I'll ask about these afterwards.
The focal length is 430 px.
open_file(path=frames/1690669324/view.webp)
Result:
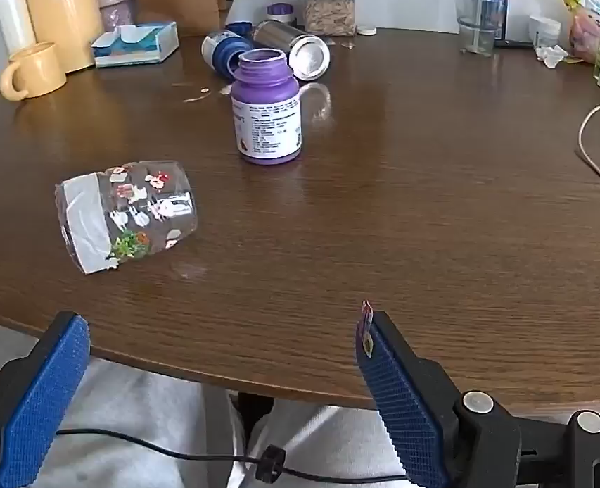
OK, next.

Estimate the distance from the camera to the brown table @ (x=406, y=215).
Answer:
Roughly 13.4 inches from the viewpoint.
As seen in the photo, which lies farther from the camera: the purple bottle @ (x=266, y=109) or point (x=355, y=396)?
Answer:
The more distant is the purple bottle @ (x=266, y=109).
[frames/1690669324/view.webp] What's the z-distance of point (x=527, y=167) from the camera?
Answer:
Close to 15.4 inches.
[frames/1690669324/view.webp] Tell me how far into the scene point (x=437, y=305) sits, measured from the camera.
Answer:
Looks like 10.6 inches.
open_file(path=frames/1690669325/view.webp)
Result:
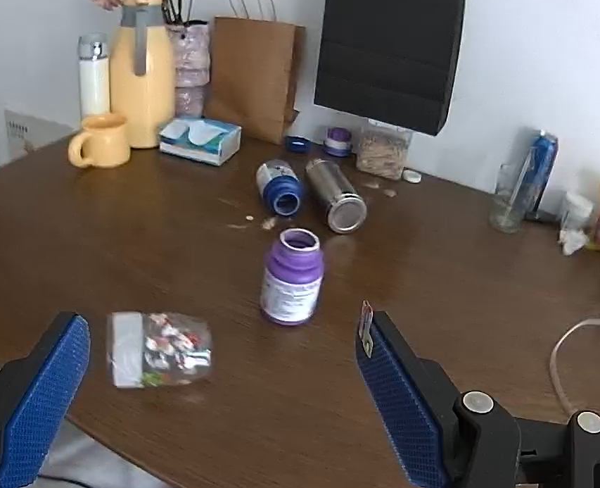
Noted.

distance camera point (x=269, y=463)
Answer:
About 13.5 inches.
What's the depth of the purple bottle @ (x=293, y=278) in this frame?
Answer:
Maybe 17.6 inches.
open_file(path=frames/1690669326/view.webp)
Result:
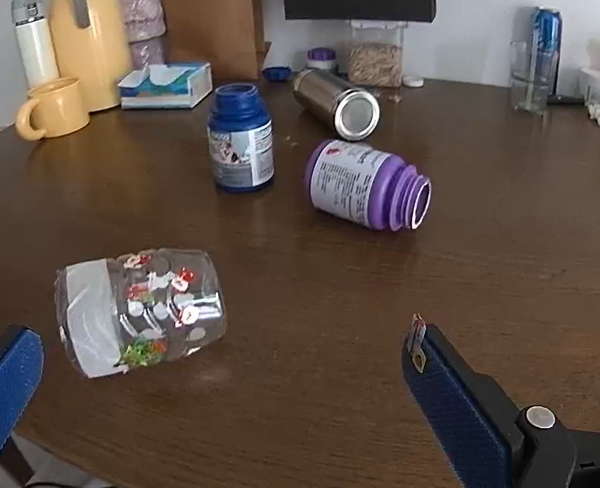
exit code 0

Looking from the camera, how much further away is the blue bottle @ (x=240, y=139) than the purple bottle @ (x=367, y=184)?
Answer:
About 2.2 inches further away.
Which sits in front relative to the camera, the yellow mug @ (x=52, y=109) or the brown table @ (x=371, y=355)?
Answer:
The brown table is closer to the camera.
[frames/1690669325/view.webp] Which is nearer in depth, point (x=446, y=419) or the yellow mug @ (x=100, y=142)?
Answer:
I'd say point (x=446, y=419).
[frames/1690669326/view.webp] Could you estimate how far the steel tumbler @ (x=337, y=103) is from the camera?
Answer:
Close to 19.6 inches.
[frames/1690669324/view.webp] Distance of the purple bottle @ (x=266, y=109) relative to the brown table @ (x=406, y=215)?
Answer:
5.8 inches
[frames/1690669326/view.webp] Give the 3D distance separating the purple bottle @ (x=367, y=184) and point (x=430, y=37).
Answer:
I get 21.8 inches.
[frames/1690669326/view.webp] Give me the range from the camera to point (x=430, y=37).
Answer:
About 28.6 inches.
